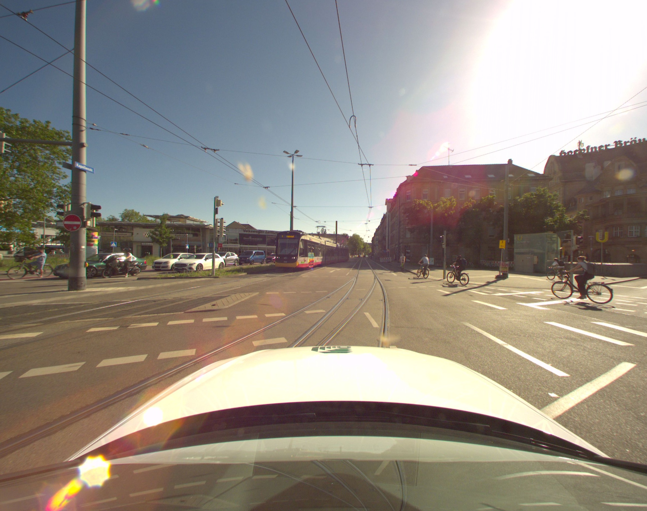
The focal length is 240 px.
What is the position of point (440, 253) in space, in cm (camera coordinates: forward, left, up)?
(4513, -2107, 4)

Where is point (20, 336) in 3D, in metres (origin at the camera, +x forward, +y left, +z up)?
(4.52, 5.74, -1.52)

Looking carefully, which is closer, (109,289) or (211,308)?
(211,308)

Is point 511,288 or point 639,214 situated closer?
point 511,288

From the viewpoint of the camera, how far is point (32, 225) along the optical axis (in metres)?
31.0

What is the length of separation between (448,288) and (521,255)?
19.6 m

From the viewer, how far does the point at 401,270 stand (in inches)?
1069

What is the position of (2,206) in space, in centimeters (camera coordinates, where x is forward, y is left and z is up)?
(2556, 3433, 491)

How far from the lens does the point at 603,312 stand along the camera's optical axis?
7.05 metres

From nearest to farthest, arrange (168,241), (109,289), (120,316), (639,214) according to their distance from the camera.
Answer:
(120,316)
(109,289)
(168,241)
(639,214)

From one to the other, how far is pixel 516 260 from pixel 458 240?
1288 cm

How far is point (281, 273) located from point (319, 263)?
8.31 m

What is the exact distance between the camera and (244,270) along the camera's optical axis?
20.8m

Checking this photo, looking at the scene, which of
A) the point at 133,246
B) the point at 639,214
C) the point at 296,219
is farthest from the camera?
the point at 133,246

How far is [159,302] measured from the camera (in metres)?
7.77

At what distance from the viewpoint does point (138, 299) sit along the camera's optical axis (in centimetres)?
838

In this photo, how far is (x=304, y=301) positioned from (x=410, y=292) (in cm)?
506

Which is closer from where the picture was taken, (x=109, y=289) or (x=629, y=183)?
(x=109, y=289)

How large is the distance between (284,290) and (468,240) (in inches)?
1422

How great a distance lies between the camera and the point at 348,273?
21371mm

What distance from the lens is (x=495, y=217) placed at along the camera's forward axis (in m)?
38.6

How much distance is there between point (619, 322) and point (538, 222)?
4051cm

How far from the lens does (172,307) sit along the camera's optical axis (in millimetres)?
7215
